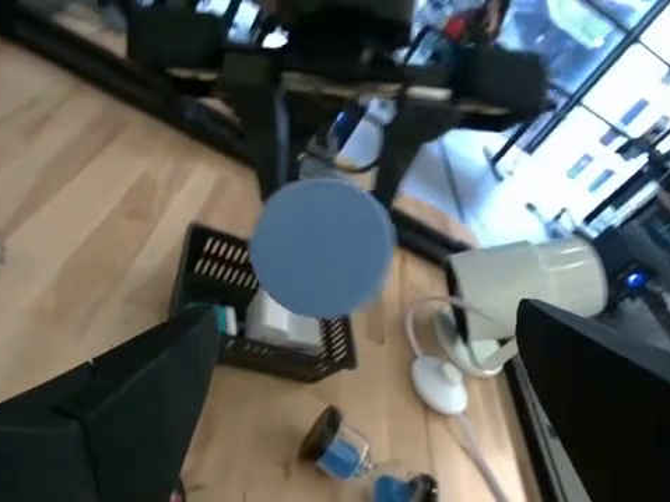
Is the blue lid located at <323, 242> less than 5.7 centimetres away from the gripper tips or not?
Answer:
Yes
